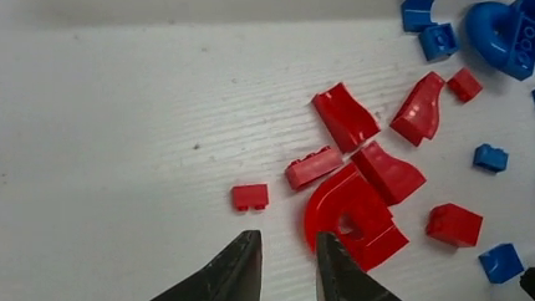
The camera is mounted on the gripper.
(1) With the camera held level facing south, which way from centre lies the red arch, west or east?
a: east
b: west
Solution: b
(2) Say someone nudges the red arch straight toward the middle of the picture. Would it slide left or right?
a: right
b: left
Solution: b
